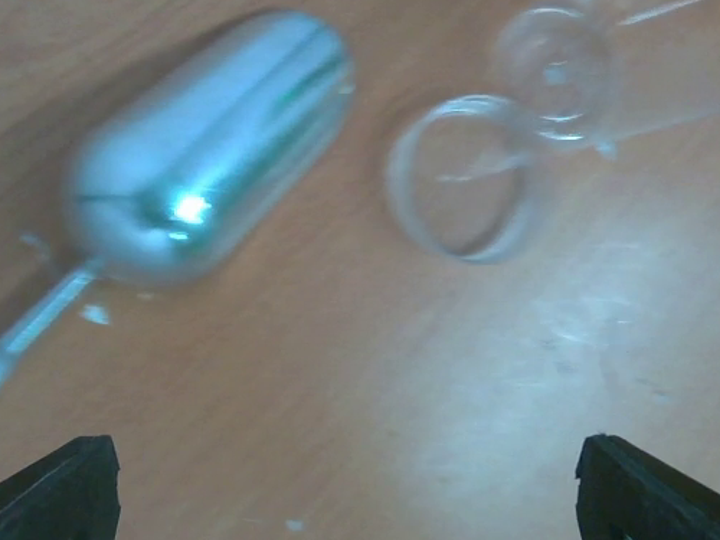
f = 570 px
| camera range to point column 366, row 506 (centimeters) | 22.1 |
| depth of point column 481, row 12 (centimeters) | 23.0 |
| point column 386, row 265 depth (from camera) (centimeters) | 22.1 |
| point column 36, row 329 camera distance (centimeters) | 18.3 |
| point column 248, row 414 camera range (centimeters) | 20.6 |
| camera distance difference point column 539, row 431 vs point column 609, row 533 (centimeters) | 15.7 |
